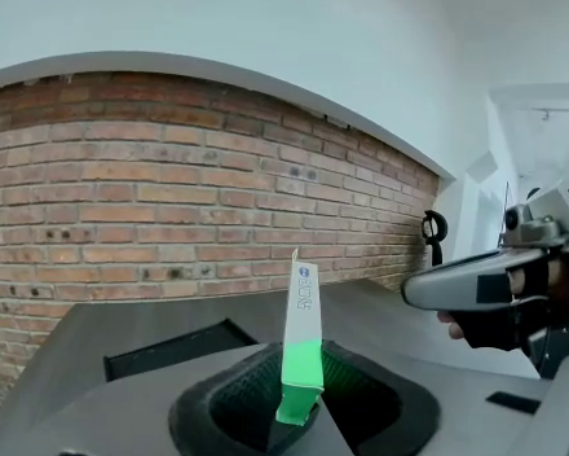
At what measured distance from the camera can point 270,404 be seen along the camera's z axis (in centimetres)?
7.4

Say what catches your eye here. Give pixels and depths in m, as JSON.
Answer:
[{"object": "package", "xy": [303, 337], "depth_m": 0.103}]

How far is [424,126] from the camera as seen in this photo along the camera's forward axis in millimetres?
798

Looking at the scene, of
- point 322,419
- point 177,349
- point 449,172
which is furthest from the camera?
point 449,172

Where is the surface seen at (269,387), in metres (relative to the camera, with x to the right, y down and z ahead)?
(-0.008, 0.076, 0.076)

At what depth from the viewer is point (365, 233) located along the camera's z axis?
889mm

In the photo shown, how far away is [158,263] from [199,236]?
0.499 ft

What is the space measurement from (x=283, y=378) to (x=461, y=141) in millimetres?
1648

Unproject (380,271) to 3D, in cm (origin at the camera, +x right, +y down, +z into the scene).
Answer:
(53.2, 23.5, 98.4)

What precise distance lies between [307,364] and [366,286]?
2.724 ft

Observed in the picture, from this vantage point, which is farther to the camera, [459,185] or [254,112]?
[459,185]

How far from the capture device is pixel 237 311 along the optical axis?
55.2 cm

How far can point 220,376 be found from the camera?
61 mm

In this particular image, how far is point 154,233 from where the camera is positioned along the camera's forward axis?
52.5 cm

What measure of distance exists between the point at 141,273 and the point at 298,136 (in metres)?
0.687

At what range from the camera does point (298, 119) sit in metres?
0.669

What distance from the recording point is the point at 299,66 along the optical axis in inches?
19.65

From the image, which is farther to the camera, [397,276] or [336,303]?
[397,276]
